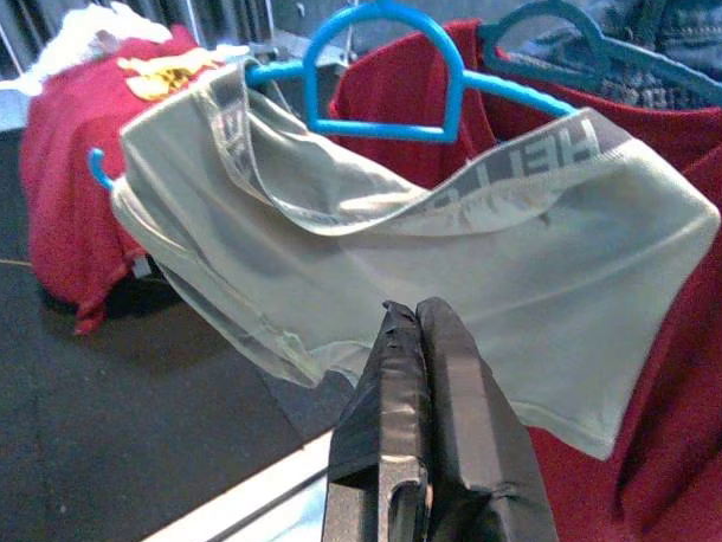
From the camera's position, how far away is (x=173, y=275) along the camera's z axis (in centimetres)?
27.9

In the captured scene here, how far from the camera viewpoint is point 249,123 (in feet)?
0.729

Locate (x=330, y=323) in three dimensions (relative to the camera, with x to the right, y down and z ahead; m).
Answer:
(-0.017, 0.030, 0.267)

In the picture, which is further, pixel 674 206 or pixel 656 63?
pixel 656 63

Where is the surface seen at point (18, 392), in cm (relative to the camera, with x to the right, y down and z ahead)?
(-78.1, 27.7, 108.7)

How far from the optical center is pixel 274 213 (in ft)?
0.769

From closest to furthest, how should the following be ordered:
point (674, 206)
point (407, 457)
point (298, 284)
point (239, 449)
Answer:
1. point (407, 457)
2. point (674, 206)
3. point (298, 284)
4. point (239, 449)

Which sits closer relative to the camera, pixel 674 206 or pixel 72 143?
pixel 674 206

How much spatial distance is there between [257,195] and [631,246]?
0.169 meters

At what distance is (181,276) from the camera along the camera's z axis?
27.1cm

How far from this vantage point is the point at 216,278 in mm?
263

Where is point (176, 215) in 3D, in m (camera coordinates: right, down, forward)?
(-0.095, -0.028, 0.248)

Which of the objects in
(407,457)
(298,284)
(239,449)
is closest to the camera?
(407,457)

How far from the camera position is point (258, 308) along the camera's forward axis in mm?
271

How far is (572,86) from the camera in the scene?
29.6 centimetres

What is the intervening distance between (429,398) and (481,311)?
0.585ft

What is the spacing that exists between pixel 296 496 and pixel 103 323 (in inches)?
27.97

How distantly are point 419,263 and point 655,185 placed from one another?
0.103m

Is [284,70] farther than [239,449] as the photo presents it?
No

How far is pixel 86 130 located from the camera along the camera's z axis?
1.125m

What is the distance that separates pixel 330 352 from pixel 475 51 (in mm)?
203

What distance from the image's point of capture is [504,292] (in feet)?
0.767

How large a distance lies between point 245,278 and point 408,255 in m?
0.092
